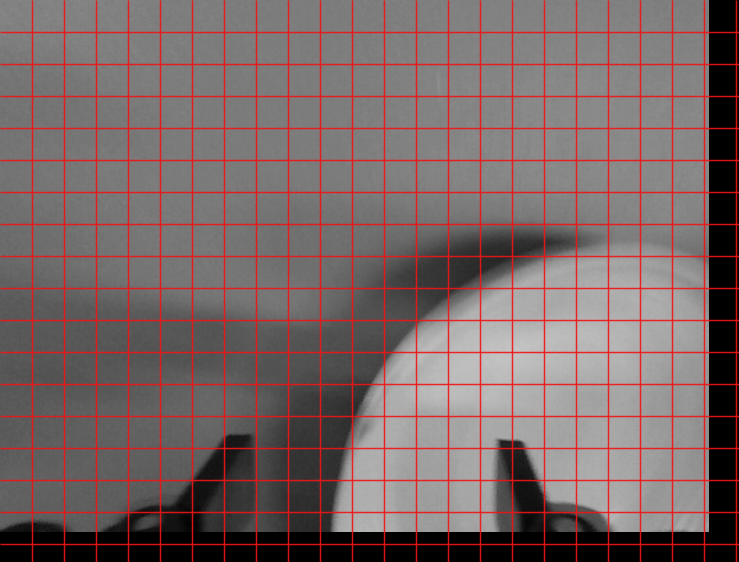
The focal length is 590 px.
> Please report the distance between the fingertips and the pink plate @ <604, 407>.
Approximately 115 mm
